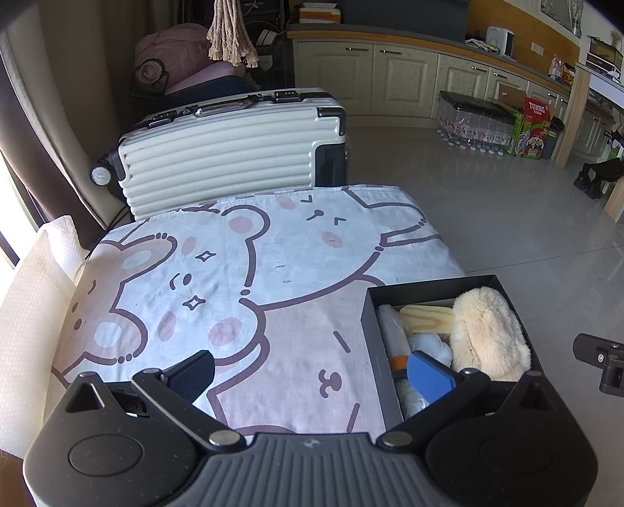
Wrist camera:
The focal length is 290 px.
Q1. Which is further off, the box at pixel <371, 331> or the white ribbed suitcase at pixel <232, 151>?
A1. the white ribbed suitcase

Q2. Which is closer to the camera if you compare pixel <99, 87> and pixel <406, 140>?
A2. pixel <99, 87>

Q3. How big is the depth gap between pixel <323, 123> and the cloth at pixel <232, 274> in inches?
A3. 2.9 inches

